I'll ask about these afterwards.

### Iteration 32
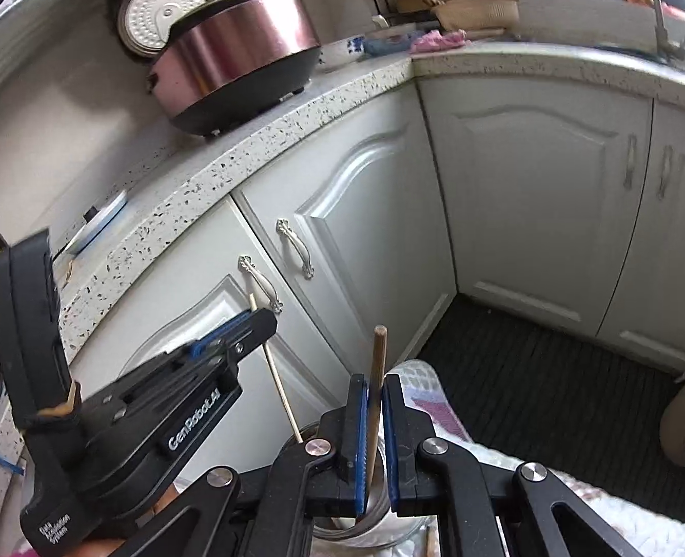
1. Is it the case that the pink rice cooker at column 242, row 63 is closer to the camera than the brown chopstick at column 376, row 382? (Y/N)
N.
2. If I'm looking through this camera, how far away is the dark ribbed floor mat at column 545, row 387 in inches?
About 27.1 inches.
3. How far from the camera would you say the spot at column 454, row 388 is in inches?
About 31.1 inches.

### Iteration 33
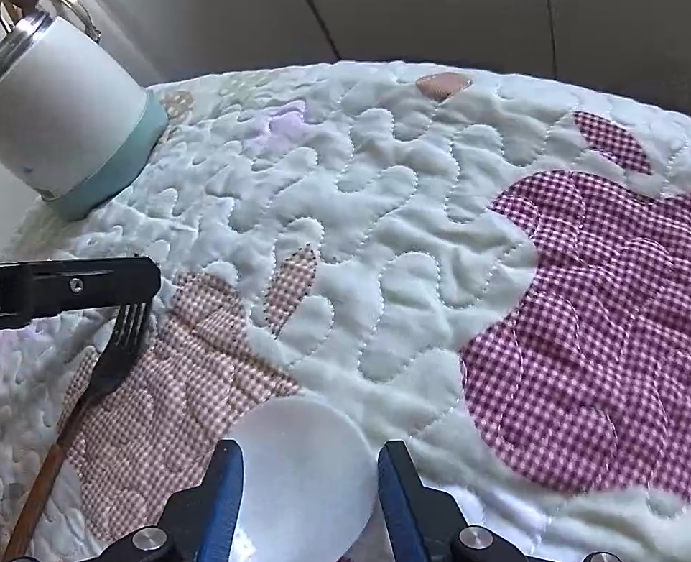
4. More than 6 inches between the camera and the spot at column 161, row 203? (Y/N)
Y.
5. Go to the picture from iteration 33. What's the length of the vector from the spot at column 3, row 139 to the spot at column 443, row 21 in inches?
About 29.0 inches.

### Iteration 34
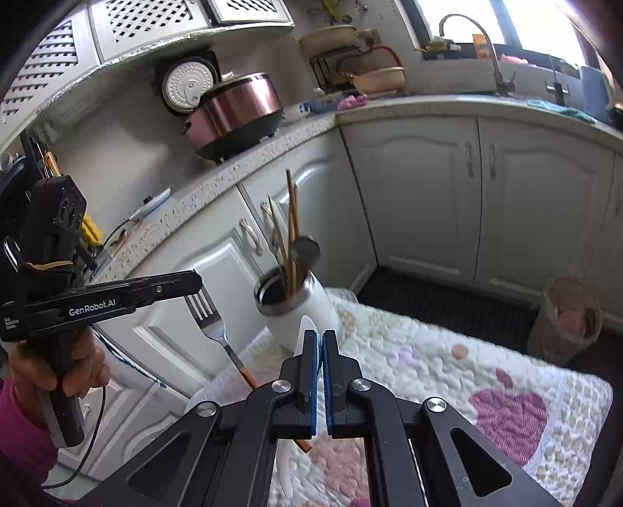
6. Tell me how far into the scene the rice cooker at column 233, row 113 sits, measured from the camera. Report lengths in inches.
About 19.4 inches.
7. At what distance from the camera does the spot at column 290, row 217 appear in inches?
About 12.4 inches.
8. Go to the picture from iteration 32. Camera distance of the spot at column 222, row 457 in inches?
About 16.8 inches.
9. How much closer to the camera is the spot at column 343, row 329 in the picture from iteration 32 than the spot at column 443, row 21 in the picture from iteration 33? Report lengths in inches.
4.5 inches.
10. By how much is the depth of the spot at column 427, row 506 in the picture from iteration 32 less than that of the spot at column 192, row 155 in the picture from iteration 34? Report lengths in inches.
28.2 inches.
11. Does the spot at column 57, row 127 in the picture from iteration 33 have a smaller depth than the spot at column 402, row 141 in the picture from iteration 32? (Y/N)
Y.
